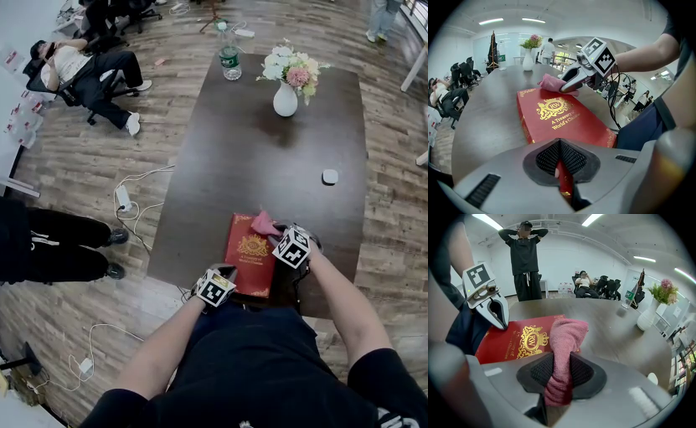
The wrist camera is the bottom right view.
- How far does the cover near (x=518, y=342) sit from the cloth near (x=564, y=339)? No need to be exact.
- 11 cm
- I want to know how far the cloth near (x=564, y=339) is from the camera. No need to be exact.
- 10 cm
- Judging by depth only, is the cover near (x=518, y=342) nearer to the viewer than the surface at (x=571, y=374)? (yes/no)
- no
- What's the depth to the surface at (x=599, y=276)? No need to be exact.
- 280 cm
- how about the surface at (x=544, y=343), is it farther than 30 cm from the camera
(yes/no)
- no
- The surface at (x=600, y=282) or the surface at (x=512, y=321): which one is nearer the camera?
- the surface at (x=512, y=321)
